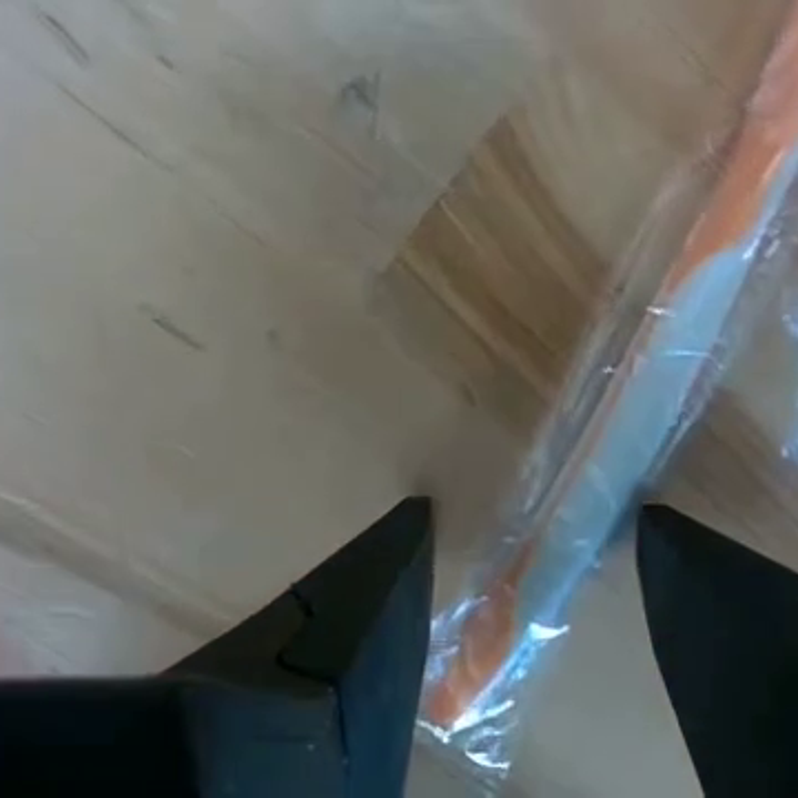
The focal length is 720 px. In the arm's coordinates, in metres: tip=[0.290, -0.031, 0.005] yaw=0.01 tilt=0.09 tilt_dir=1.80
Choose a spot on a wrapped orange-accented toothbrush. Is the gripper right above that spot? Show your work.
Wrapped orange-accented toothbrush: at (643, 422)
Spot straight below the gripper: (538, 530)
Error right in the image ≈ 0.015 m
Error up in the image ≈ 0.018 m
Image right, in the arm's axes = (cos(yaw), sin(yaw)) = (cos(0.01), sin(0.01)) = (1.000, 0.010)
Image up, in the arm's axes = (-sin(yaw), cos(yaw)) = (-0.010, 1.000)
Move = error right · image right + error up · image up = 0.015 · (1.000, 0.010) + 0.018 · (-0.010, 1.000) = (0.015, 0.018) m
Target = tip + move = (0.290, -0.031) + (0.015, 0.018) = (0.305, -0.013) m
Distance to move = √(0.015² + 0.018²) = 0.023 m
Lined up (within 0.02 m)? 0.023 ≥ 0.02, so no
